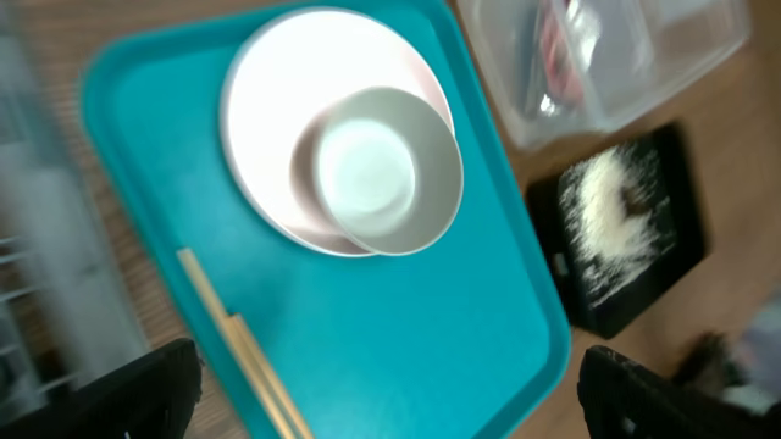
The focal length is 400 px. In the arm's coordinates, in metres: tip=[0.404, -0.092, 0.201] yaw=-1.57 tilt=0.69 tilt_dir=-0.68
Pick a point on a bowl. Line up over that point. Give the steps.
Bowl: pixel (386, 154)
Where the gripper would land: (252, 284)
Gap right in the image ≈ 0.101 m
Gap up in the image ≈ 0.103 m
Image right, in the arm's axes = (cos(yaw), sin(yaw)) = (cos(-1.57), sin(-1.57)) = (0.001, -1.000)
Image up, in the arm's axes = (-sin(yaw), cos(yaw)) = (1.000, 0.001)
Move = gap right × image right + gap up × image up = 0.101 × (0.001, -1.000) + 0.103 × (1.000, 0.001) = (0.103, -0.101) m
Target = tip + move = (0.404, -0.092) + (0.103, -0.101) = (0.507, -0.193) m
Distance to move = √(0.103² + (-0.101)²) = 0.144 m
Already lined up (within 0.02 m)? 0.144 ≥ 0.02, so no
